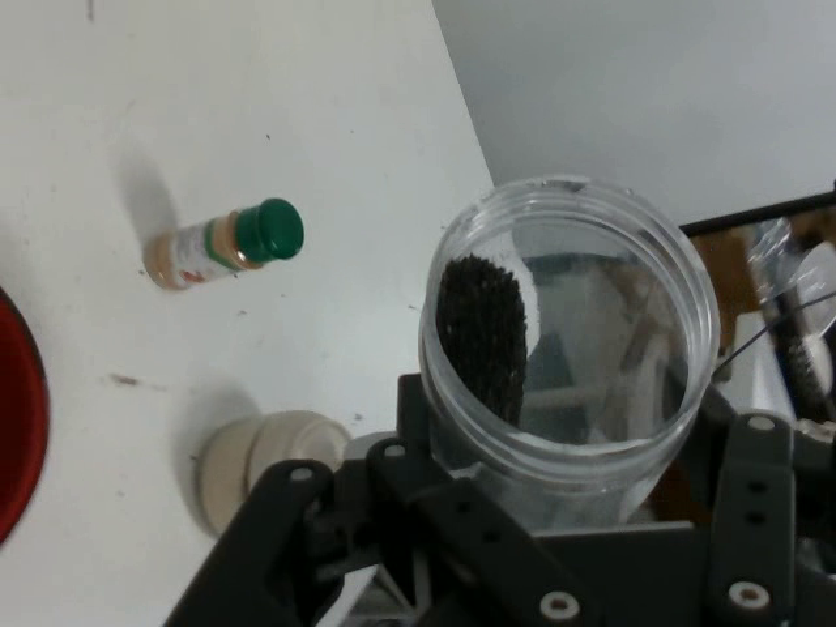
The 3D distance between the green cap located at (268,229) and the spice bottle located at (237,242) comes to 2.3 cm.
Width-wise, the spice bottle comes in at 3.4 cm.
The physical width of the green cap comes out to 4.0 cm.
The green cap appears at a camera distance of 44.7 cm.
